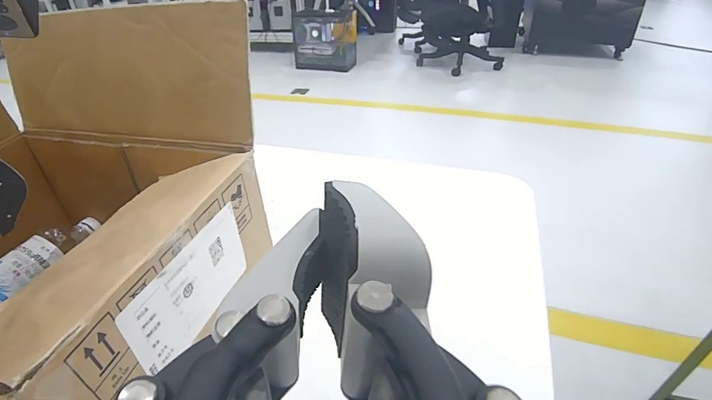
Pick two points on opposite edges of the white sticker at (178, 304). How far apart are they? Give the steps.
Actual span ~ 12.0 cm
Edges: (133, 351), (240, 240)
Span in pixels = sqrt((240 - 133)**2 + (351 - 240)**2) = 154 px
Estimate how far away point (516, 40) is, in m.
3.223
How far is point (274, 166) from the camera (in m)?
0.632
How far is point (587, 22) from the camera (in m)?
2.782
